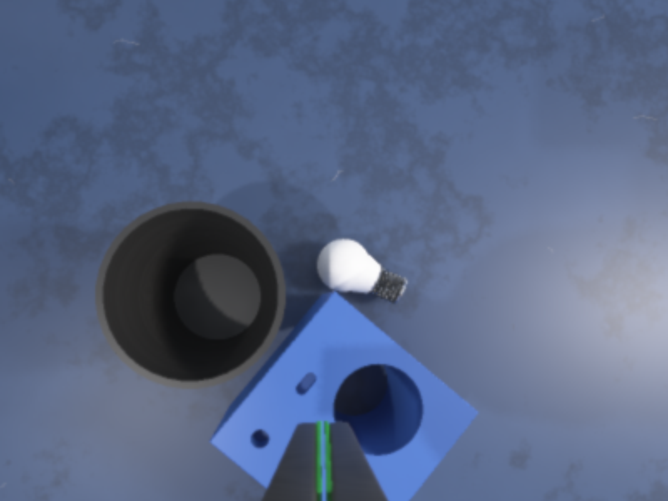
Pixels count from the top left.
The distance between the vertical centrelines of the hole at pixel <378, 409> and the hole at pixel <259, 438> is 5 centimeters.
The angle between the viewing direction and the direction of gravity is 9°.
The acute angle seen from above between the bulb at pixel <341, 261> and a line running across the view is 24°.
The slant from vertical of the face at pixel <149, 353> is 9°.
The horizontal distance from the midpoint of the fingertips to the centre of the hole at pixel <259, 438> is 3 centimeters.
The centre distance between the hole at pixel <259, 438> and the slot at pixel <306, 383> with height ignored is 3 centimeters.
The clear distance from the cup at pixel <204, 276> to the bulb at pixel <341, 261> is 3 centimeters.
